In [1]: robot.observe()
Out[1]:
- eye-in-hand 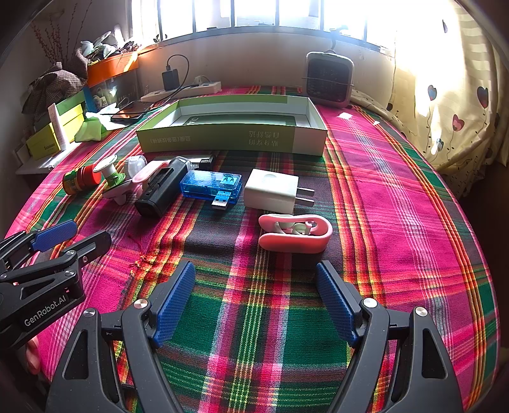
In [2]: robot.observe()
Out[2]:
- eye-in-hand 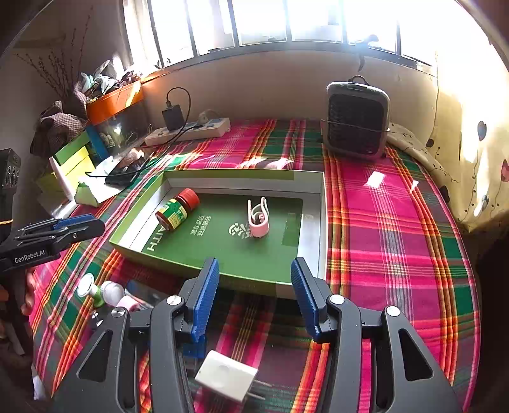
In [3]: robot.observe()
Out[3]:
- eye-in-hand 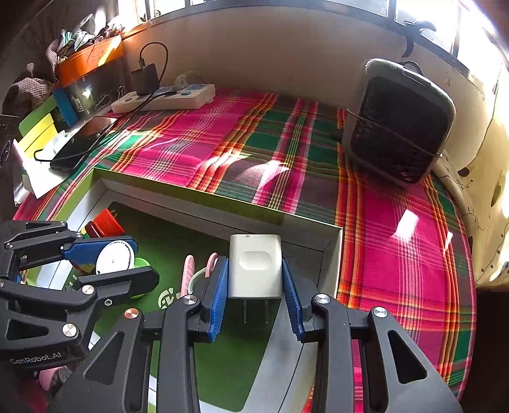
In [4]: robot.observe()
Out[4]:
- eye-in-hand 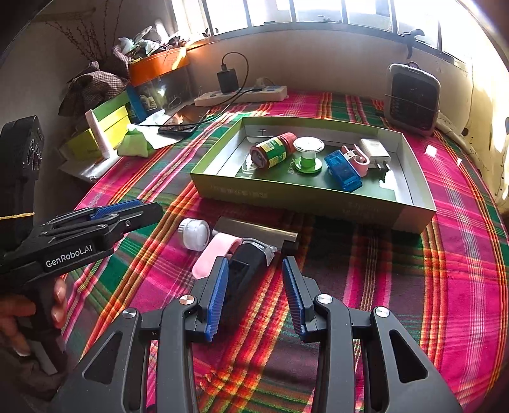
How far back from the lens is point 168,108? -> 21.5 in
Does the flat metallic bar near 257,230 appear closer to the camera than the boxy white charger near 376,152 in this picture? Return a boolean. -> True
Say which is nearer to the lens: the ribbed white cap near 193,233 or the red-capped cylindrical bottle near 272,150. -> The ribbed white cap
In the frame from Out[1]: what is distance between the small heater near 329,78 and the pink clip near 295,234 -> 15.9 in
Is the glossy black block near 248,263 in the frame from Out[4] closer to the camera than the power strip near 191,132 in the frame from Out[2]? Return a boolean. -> True
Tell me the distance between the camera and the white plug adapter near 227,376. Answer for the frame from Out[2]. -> 4.1 in
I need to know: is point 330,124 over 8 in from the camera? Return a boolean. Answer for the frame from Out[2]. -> True
